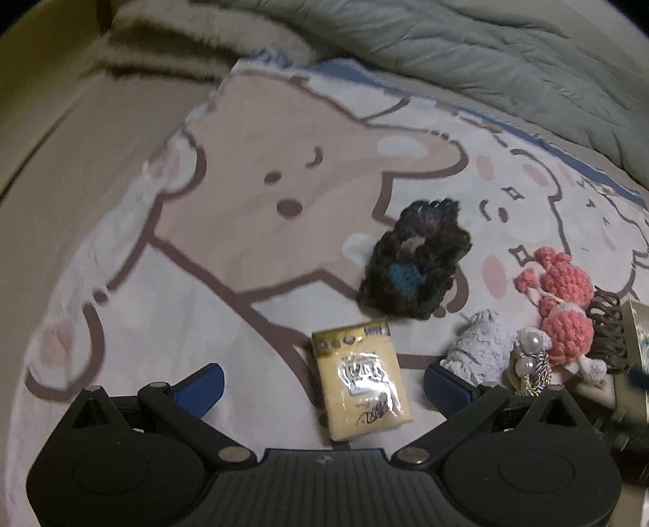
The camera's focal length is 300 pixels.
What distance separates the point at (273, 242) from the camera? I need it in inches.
10.0 inches

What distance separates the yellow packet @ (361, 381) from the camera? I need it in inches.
7.3 inches

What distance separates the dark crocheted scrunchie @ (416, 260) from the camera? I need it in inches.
8.0 inches

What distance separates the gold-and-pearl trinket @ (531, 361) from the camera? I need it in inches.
7.6 inches

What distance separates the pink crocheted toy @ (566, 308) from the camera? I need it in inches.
8.1 inches

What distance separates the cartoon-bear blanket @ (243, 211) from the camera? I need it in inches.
10.5 inches

